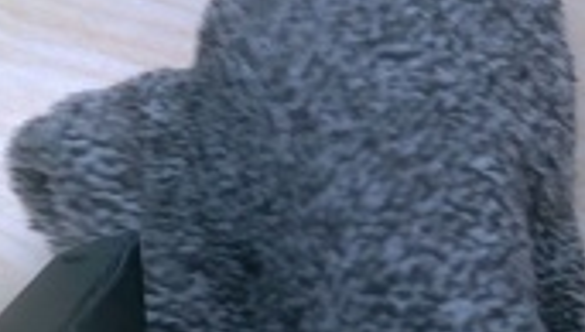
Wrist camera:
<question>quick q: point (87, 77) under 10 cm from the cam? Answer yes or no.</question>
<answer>no</answer>
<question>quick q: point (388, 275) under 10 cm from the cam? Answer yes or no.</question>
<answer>yes</answer>
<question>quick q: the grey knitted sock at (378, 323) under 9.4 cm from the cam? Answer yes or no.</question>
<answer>yes</answer>
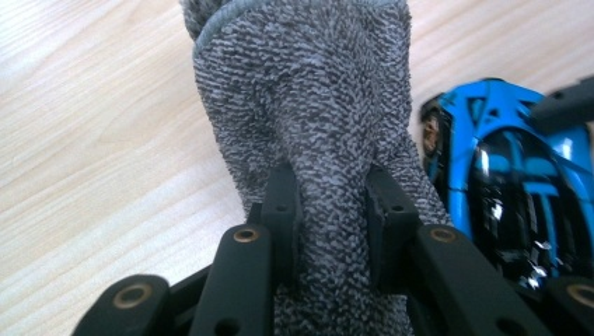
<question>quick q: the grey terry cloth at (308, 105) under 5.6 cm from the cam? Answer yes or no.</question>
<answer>no</answer>
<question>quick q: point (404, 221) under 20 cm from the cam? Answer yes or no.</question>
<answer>yes</answer>
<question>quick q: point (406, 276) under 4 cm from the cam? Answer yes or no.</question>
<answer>no</answer>
